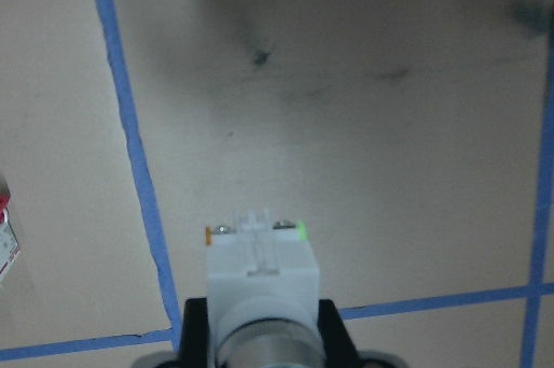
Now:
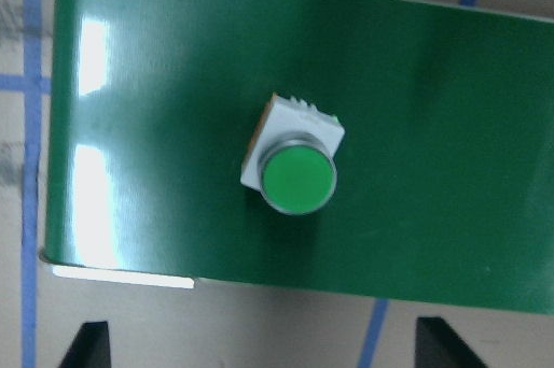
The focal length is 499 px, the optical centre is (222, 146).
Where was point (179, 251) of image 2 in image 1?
out of view
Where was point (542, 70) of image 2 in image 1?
out of view
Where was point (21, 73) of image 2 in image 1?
out of view
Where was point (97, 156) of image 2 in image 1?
out of view
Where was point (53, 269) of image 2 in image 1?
out of view
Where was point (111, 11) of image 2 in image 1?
out of view
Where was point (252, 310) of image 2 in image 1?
out of view
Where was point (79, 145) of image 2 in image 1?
out of view
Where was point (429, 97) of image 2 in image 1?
out of view
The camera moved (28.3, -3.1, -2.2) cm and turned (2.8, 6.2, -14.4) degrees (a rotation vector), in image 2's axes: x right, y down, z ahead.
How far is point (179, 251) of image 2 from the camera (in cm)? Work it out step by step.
Same point in image 1: out of view, so can't triangulate
Depth by eye: about 24.8 cm
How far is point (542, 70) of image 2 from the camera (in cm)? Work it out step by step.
Same point in image 1: out of view, so can't triangulate
Depth by eye: about 22.4 cm
